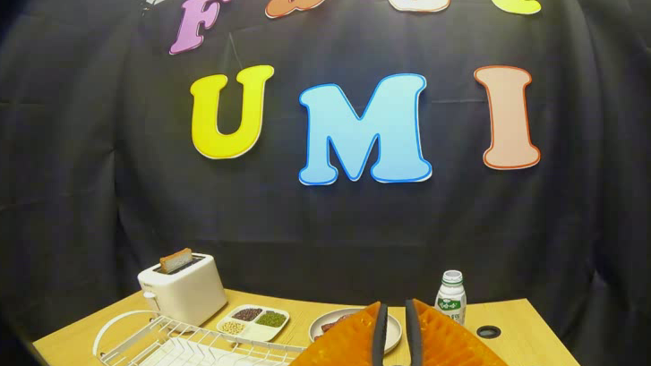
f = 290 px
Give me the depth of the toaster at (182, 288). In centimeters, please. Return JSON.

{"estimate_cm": 59}

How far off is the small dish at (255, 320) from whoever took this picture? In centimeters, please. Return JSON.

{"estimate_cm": 63}

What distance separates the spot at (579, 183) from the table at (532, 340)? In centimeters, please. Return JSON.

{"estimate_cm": 49}

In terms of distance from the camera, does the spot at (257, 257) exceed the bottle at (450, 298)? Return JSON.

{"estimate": true}

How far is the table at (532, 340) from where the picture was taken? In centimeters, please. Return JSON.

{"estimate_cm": 41}

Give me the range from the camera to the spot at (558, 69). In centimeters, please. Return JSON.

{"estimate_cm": 55}

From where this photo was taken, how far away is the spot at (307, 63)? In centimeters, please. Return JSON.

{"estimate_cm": 77}

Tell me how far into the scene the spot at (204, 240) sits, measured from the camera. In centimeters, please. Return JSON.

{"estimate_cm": 88}

